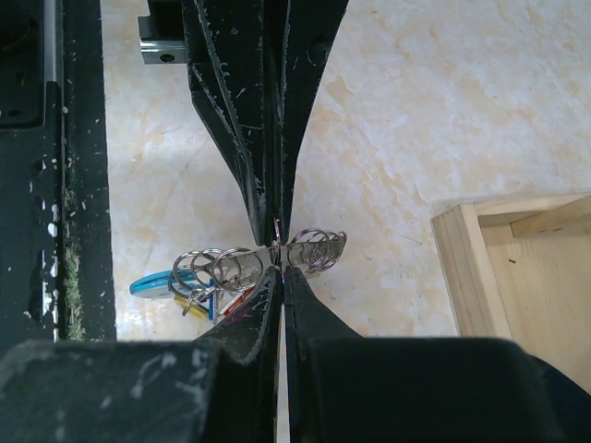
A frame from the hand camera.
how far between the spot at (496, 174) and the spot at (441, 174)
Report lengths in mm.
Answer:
72 mm
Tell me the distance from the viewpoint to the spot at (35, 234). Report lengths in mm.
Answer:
298 mm
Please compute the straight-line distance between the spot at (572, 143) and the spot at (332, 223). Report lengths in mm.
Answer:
348 mm
